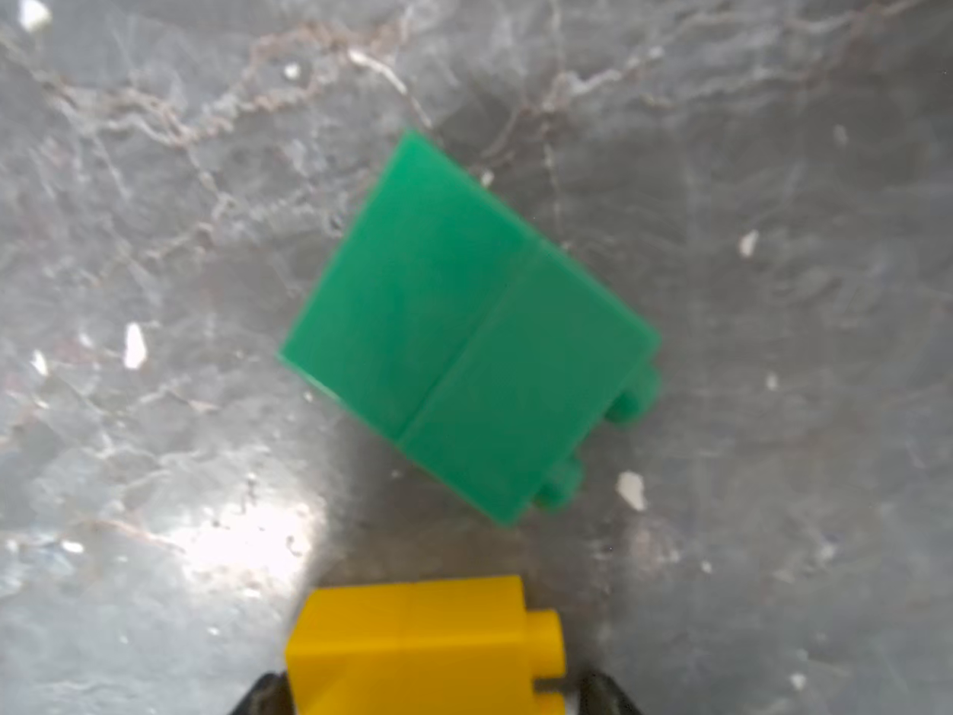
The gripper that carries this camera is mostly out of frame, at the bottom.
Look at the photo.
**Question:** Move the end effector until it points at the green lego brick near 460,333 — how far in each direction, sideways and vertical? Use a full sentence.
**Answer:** Depth aside, aligning with the green lego brick near 460,333 needs a move of 0.1 inches to the right and 2.6 inches up.

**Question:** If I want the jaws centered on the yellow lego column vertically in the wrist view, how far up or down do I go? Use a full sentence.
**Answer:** Relative to where the jaws point in the wrist view, the yellow lego column is 0.7 inches up.

